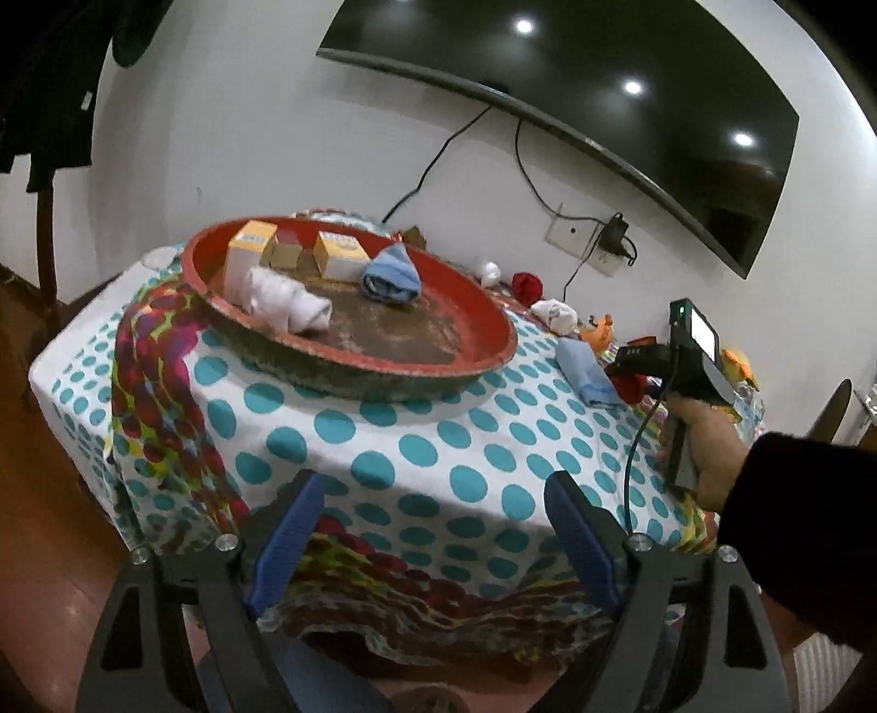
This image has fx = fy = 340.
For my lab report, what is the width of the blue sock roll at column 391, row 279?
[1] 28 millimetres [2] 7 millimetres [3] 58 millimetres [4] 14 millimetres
[3] 58 millimetres
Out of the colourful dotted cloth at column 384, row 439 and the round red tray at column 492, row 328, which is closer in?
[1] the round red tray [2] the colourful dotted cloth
[2] the colourful dotted cloth
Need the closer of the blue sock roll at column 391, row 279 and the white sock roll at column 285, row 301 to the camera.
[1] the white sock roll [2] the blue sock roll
[1] the white sock roll
